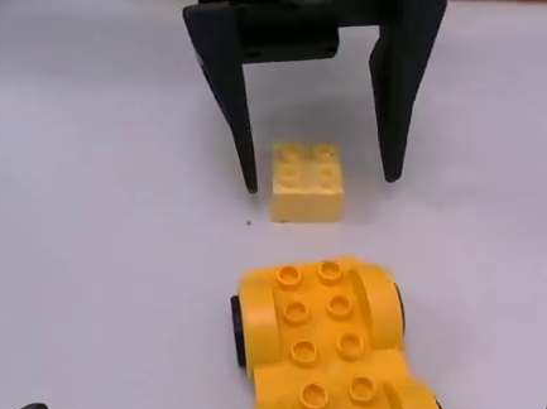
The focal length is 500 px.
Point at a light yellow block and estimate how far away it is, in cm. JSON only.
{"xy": [307, 172], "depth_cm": 23.4}
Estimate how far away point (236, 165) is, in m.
0.262
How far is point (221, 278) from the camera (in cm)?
21.5
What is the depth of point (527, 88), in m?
0.320
